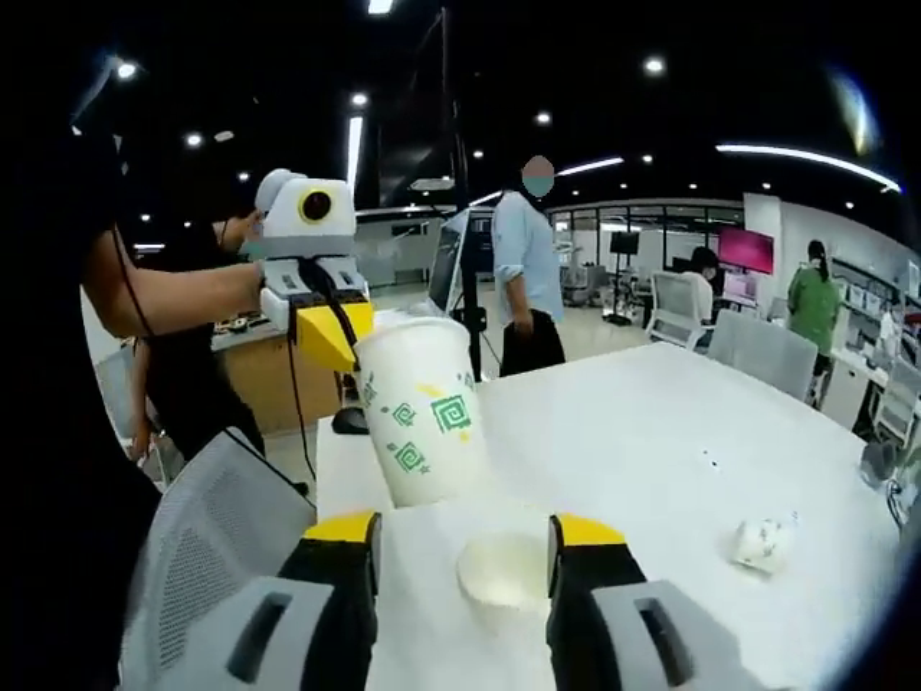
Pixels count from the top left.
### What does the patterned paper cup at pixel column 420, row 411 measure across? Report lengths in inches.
2.1 inches.

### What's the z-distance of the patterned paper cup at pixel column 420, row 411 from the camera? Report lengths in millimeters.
132 millimeters.

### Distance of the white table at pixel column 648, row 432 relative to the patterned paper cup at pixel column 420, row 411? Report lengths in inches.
20.4 inches.

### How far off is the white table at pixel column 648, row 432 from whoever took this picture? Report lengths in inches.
19.1 inches.

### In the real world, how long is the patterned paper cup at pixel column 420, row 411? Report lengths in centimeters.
8.6 centimeters.

